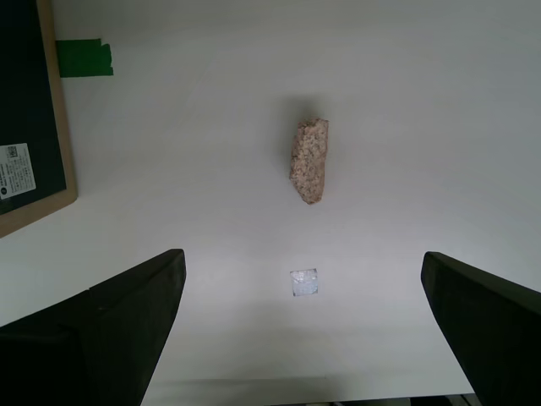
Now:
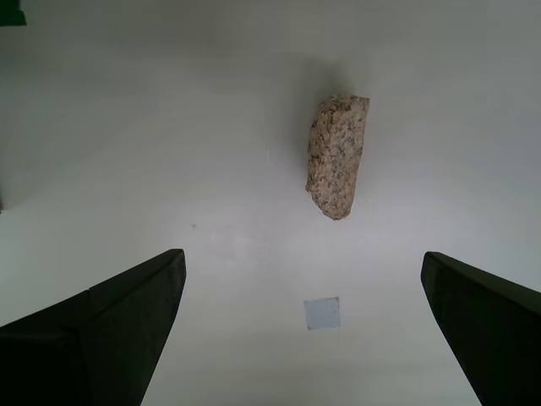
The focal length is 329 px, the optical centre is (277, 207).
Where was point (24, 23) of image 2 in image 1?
[112, 74]
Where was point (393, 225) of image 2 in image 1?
[353, 213]
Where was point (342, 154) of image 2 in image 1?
[312, 154]
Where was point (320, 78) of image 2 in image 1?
[299, 111]
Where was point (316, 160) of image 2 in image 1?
[295, 158]
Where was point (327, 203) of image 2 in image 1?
[303, 188]
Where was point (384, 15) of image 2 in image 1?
[338, 72]
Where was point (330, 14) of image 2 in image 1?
[304, 71]
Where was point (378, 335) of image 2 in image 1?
[348, 302]
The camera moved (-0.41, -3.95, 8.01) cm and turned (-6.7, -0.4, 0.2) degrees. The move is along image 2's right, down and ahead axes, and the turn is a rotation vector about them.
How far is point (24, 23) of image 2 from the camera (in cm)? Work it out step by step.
Match in image 1: (112, 74)
Lens distortion: small
Corrected for the turn = (112, 74) rotated by (6.7, 0.4, -0.2) degrees = (105, 28)
Shift in x = 105 - 24 = 81 px
Pixels from centre = 105 - 277 = -172 px
Depth = (focal length * move right - pixels from centre * move ahead) / shift = (329 * (-0.41) - (-172) * 8.01) / 81 = (-134.89 - (-1377.72)) / 81 = 1242.83 / 81 = 15.3 cm
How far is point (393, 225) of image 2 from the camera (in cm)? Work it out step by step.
Match in image 1: (353, 213)
Lens distortion: small
Corrected for the turn = (353, 213) rotated by (6.7, 0.4, -0.2) degrees = (356, 174)
Shift in y = 174 - 225 = -51 px
Pixels from centre = 174 - 207 = -33 px
Depth = (focal length * move down - pixels from centre * move ahead) / shift = (329 * (-3.95) - (-33) * 8.01) / (-51) = (-1299.55 - (-264.33)) / (-51) = -1035.22 / (-51) = 20.3 cm
